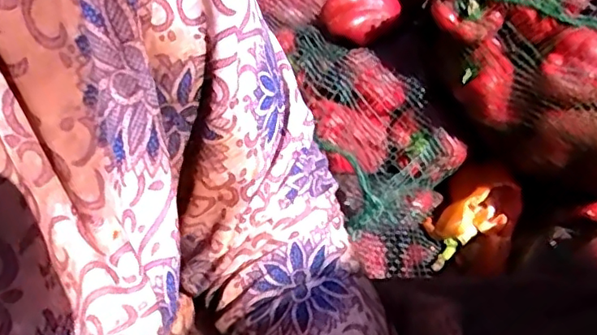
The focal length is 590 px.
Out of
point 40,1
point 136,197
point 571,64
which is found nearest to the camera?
point 40,1

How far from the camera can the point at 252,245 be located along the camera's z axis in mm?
279

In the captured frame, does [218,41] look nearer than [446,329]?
Yes

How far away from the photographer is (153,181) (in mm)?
207

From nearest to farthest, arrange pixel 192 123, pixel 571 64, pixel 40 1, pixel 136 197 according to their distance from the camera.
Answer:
pixel 40 1
pixel 136 197
pixel 192 123
pixel 571 64

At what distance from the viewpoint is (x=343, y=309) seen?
26.6cm

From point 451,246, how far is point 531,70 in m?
0.223

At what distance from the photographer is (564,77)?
571 millimetres

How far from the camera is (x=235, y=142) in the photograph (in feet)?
0.765

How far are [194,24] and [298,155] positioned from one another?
0.091m

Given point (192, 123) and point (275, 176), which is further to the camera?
point (275, 176)

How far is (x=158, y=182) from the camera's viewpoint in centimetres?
20.9

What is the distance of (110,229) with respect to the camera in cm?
18.5

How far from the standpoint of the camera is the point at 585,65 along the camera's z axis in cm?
56.0

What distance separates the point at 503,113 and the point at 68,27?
53.1cm

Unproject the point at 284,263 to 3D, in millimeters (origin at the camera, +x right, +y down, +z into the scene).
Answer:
(-6, 44, 272)

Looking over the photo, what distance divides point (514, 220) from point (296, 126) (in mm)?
481

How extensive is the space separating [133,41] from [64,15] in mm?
24

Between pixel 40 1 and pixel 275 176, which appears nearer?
pixel 40 1

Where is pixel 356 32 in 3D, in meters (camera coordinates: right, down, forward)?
(0.072, -0.167, 0.733)

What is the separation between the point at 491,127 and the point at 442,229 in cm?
12.8

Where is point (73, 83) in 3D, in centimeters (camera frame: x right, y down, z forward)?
(-6.1, -2.3, 16.4)

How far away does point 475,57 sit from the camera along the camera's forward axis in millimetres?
621
